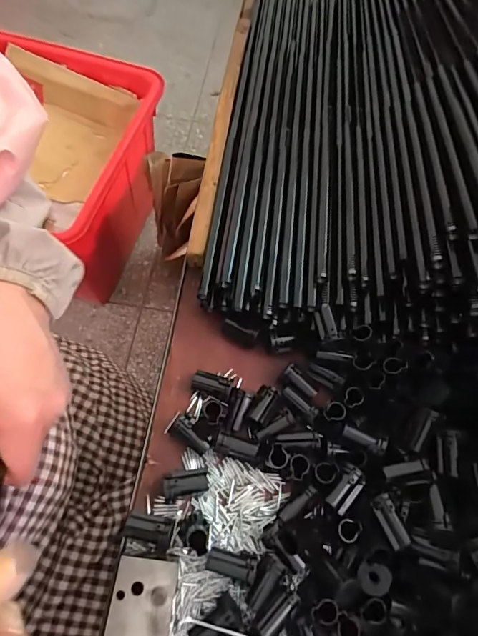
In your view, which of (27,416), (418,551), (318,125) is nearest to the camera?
(27,416)

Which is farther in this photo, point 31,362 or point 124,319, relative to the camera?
point 124,319

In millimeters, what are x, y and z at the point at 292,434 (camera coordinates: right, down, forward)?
(44, 97, 341)

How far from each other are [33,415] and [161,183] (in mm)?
866

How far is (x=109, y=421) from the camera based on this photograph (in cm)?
46.7

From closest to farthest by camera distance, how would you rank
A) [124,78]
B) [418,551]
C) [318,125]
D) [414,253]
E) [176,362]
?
[418,551] < [414,253] < [176,362] < [318,125] < [124,78]

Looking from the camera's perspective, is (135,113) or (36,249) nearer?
(36,249)

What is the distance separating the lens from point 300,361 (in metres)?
0.374

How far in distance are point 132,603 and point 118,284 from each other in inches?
41.25

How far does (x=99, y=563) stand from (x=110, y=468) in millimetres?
91

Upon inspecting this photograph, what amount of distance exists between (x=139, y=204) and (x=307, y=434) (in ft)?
3.297

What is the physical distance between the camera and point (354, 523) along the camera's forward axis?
30.1 centimetres

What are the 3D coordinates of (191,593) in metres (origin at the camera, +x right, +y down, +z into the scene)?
(-0.035, 0.202, 0.299)

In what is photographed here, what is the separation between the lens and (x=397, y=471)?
309 millimetres

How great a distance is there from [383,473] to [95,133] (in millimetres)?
1189

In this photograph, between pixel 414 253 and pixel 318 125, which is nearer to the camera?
pixel 414 253

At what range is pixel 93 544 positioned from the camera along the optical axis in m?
0.398

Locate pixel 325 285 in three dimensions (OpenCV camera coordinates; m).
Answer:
(0.077, -0.029, 0.365)

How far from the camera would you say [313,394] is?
0.361 meters

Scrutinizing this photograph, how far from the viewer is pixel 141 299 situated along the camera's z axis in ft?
3.984

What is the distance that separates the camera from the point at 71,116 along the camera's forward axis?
3.775 ft

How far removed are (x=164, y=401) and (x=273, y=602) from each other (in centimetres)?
17.1

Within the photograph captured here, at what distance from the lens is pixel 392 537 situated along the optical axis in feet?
0.946
